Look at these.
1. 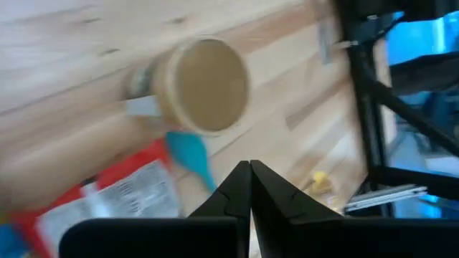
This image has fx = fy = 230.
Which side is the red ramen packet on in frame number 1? Left
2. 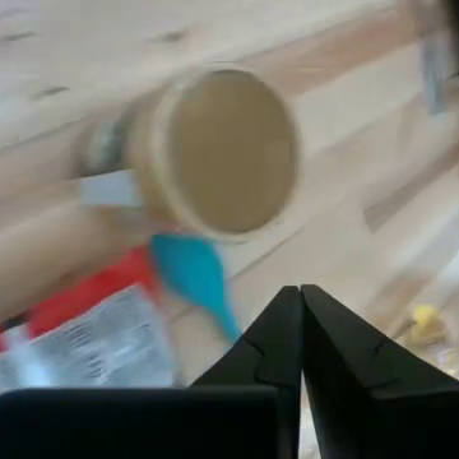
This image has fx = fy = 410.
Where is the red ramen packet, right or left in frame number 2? Left
